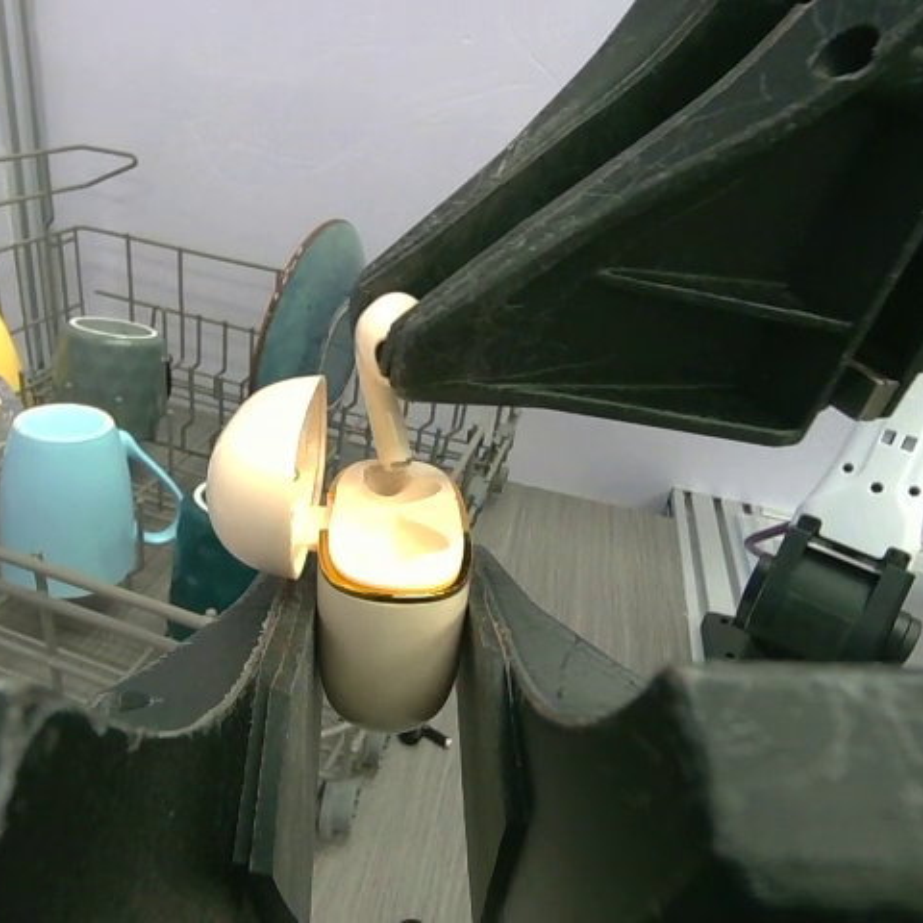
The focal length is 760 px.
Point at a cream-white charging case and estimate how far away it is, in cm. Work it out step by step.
Position in the image: (387, 533)
Opposite edges: (256, 392), (452, 682)
Size in pixels = √((452 − 256)² + (682 − 392)²) = 350 px
Physical size ≈ 5.4 cm
Distance = focal length × physical size ÷ size in pixels = 760 × 5.4 ÷ 350 = 11.7 cm
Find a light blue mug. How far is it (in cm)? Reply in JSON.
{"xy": [66, 481], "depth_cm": 44.3}
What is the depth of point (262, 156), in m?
0.723
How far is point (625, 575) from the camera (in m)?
0.637
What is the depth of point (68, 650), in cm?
48.3
